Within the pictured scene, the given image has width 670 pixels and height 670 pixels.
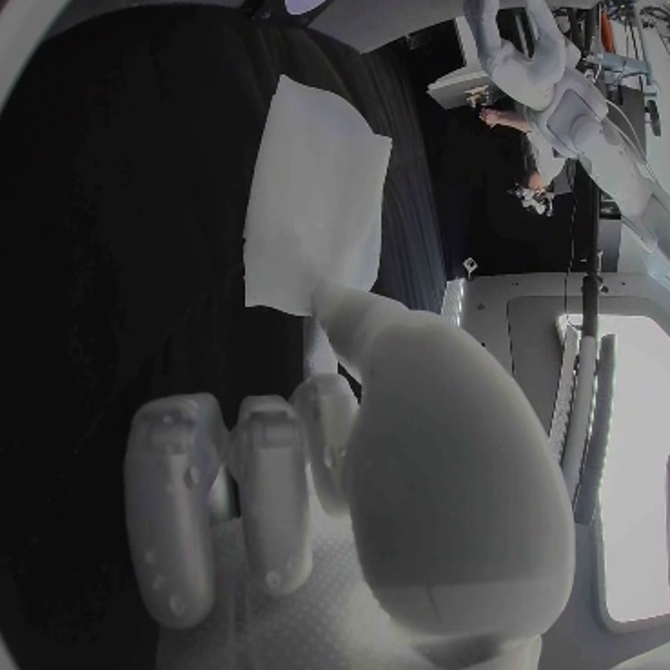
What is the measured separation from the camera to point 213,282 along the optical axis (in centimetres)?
55.5

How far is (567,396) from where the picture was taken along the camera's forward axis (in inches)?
15.02

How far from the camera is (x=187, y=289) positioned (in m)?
0.50

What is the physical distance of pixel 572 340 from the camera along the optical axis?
42.5cm

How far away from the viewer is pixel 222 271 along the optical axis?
0.58 m

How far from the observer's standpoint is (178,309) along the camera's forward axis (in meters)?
0.48
